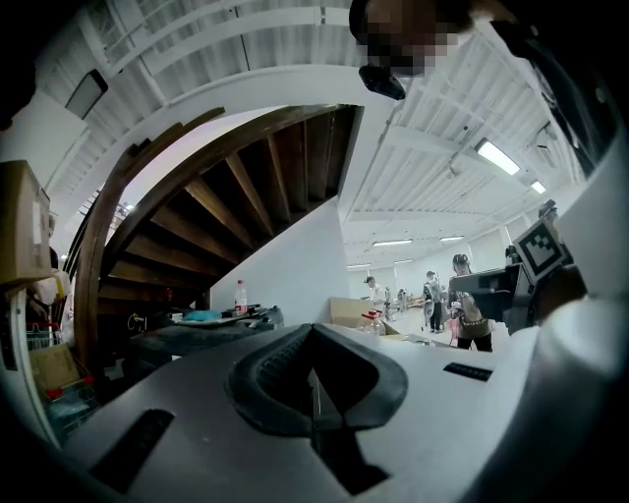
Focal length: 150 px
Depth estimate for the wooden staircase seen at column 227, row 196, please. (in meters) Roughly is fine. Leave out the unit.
1.0
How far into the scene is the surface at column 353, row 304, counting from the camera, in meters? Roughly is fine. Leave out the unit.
1.6
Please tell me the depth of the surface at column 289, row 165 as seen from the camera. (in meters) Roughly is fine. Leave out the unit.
1.1
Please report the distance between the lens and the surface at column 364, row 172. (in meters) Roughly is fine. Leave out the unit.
1.4
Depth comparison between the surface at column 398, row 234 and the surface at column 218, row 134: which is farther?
surface at column 398, row 234
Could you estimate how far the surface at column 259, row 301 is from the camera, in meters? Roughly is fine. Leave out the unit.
1.6
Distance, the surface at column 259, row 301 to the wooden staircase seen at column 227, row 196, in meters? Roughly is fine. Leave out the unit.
1.2
